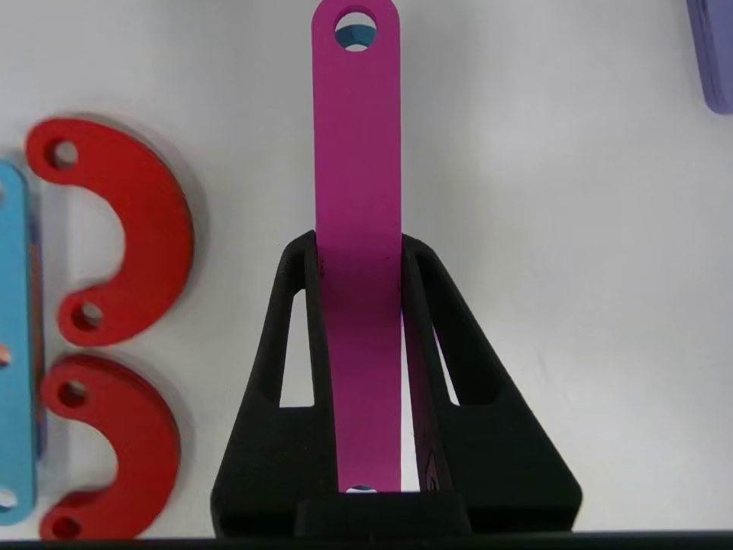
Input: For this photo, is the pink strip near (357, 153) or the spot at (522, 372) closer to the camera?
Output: the pink strip near (357, 153)
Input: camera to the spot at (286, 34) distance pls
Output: Approximately 15.0 centimeters.
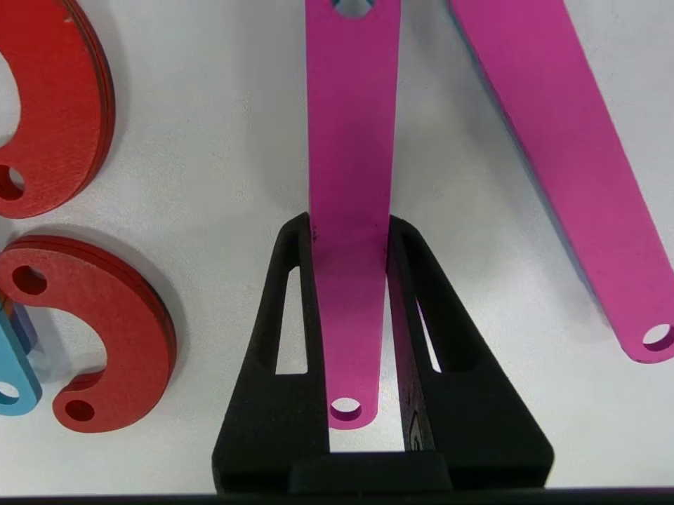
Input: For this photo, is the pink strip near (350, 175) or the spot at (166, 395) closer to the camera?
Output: the pink strip near (350, 175)
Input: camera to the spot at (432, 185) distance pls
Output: Approximately 12.5 centimeters.
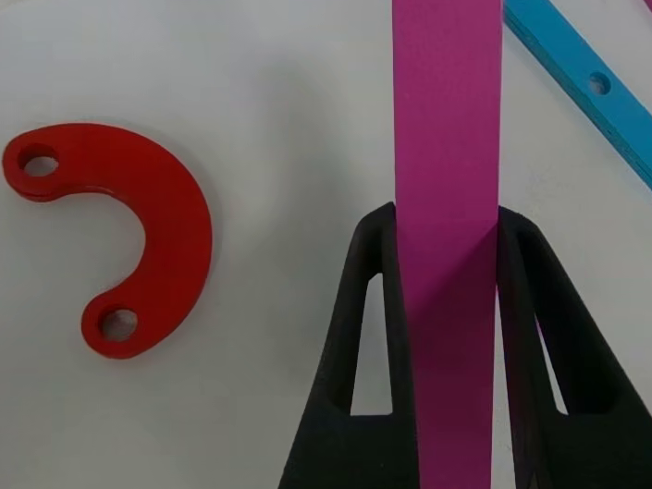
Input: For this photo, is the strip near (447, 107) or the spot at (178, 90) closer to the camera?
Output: the strip near (447, 107)
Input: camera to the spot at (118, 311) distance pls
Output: Approximately 17.2 centimeters.
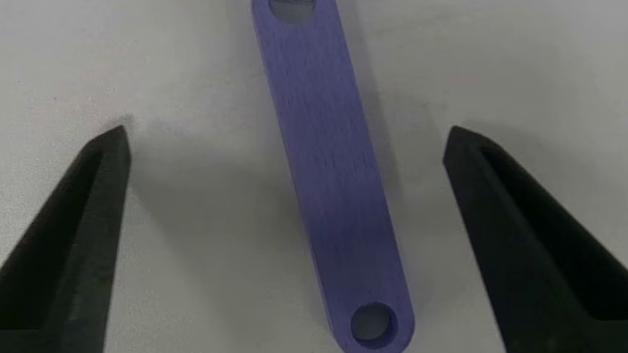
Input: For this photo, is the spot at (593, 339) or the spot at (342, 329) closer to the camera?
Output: the spot at (593, 339)
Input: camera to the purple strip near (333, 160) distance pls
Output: Approximately 12.5 centimeters.
